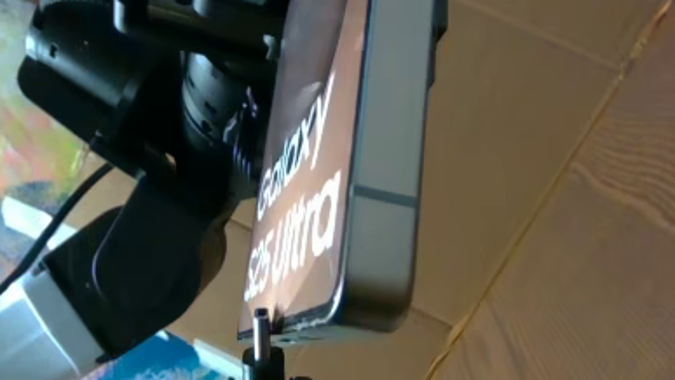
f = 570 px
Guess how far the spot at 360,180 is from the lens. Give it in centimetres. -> 6.2 centimetres.
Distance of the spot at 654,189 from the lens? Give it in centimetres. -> 53.9 centimetres.
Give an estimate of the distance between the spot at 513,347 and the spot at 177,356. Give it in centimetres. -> 52.2 centimetres.
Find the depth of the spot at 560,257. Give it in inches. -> 25.4 inches.
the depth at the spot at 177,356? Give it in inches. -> 34.8 inches.
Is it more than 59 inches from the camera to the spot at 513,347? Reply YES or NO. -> NO.
